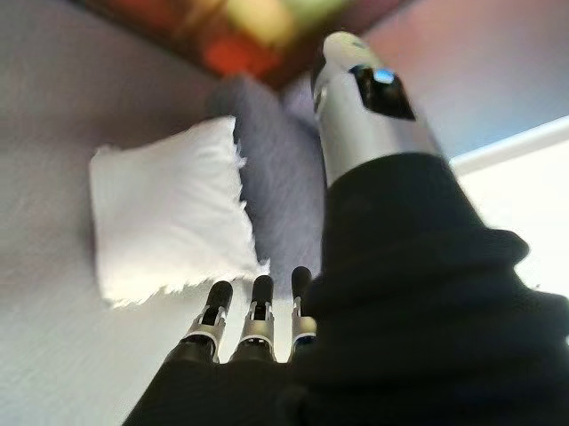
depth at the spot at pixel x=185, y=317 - 75 cm
